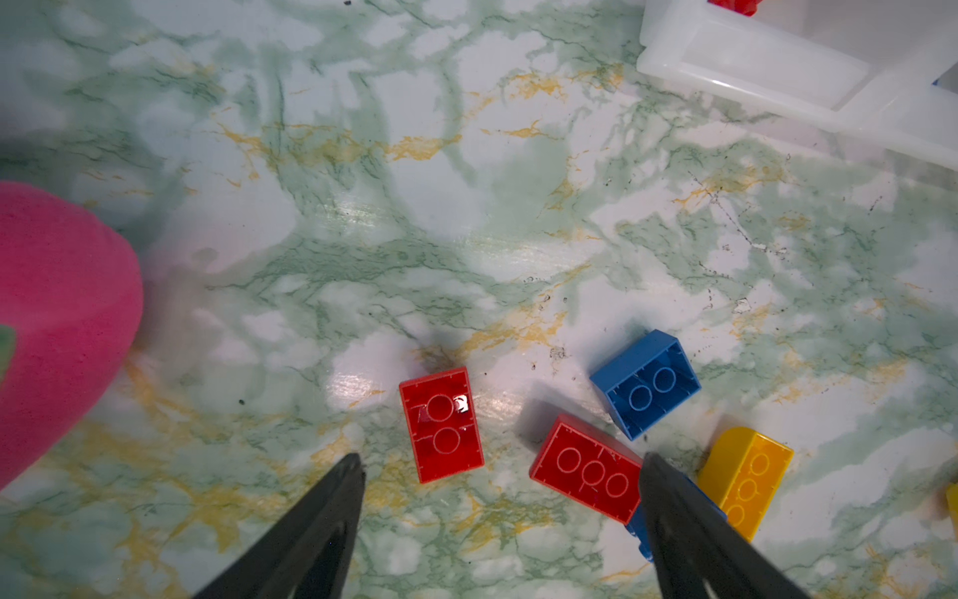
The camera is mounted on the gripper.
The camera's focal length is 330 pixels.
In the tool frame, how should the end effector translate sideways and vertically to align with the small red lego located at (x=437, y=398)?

left by 2.8 cm, down by 3.2 cm

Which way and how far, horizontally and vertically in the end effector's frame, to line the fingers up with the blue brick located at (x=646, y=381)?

right by 8.2 cm, down by 4.2 cm

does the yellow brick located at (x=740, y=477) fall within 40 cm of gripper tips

yes

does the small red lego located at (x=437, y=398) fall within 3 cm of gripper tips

no

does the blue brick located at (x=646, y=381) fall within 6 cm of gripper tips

no

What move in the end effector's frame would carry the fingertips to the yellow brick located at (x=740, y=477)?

right by 14.2 cm, down by 9.8 cm, forward by 6.4 cm

